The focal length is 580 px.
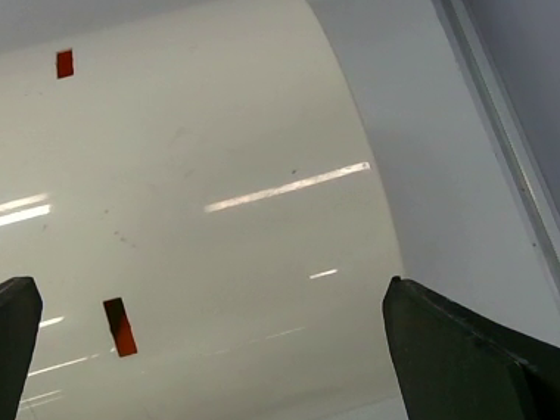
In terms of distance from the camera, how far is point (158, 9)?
1.695ft

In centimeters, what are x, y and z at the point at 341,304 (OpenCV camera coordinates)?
(2.2, 3.5, 21.8)

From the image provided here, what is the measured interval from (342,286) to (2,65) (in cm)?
16.9

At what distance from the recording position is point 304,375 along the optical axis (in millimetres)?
230

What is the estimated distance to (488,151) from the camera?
0.49m

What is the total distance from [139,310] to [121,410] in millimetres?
42

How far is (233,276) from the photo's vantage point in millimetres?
208

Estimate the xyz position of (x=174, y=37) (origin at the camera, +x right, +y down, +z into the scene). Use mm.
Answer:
(-44, -72, 237)

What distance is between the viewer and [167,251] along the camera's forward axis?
20.5 cm

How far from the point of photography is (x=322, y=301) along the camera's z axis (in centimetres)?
21.6

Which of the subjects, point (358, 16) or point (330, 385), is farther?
point (358, 16)

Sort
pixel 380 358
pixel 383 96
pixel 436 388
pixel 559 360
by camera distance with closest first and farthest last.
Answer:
pixel 559 360, pixel 436 388, pixel 380 358, pixel 383 96

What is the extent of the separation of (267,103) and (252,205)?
0.04 metres

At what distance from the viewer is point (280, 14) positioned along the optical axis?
24.4cm

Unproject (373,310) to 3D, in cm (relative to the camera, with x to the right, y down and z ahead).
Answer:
(3.4, 3.7, 22.2)

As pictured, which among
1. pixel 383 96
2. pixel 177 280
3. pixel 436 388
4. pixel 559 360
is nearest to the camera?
pixel 559 360

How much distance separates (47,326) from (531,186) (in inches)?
16.28

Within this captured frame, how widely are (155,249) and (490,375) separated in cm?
13.4

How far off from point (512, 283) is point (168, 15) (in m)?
0.33

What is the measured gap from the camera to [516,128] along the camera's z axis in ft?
1.68

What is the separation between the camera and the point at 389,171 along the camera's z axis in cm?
47.9

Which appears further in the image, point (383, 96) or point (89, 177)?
point (383, 96)

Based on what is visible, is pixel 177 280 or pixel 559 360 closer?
pixel 559 360
